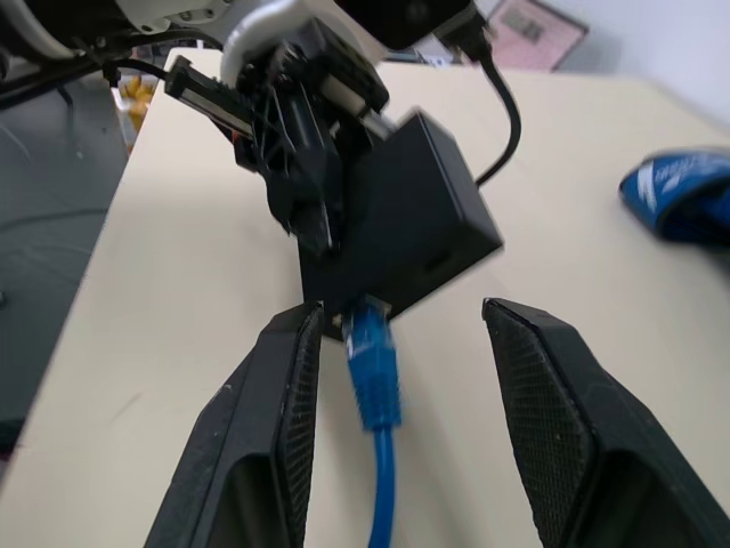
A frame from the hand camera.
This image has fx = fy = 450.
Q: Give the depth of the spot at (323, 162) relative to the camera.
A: 13.9 cm
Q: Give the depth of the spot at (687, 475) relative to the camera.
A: 5.6 cm
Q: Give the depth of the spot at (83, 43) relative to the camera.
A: 23.0 cm
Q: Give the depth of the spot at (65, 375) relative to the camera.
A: 22.8 cm
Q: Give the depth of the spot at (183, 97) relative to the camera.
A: 17.4 cm
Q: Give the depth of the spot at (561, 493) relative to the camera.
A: 6.5 cm
